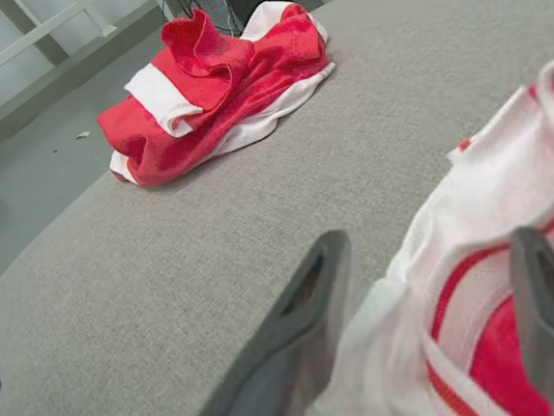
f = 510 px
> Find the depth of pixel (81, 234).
0.42 meters
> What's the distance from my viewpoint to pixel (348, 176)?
0.26 meters
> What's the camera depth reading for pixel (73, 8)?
2.42 meters
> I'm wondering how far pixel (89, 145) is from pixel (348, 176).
1.61 meters
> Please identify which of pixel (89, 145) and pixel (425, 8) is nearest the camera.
Pixel (425, 8)
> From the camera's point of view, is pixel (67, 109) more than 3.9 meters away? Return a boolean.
False
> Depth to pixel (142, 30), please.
2.48 meters
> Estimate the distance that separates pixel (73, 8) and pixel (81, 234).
2.28 meters
